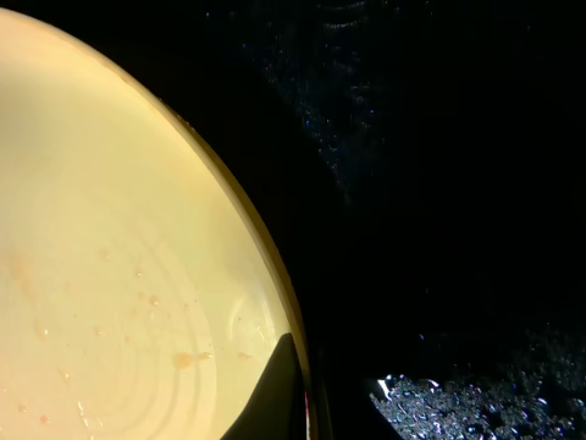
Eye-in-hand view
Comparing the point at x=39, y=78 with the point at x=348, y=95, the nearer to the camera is the point at x=348, y=95.
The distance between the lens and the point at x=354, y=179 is 88 mm.
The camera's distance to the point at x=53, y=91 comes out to 108 mm.
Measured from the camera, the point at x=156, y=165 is 101 mm away.
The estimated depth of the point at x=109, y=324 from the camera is 118 mm.
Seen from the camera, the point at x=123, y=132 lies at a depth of 103 mm.
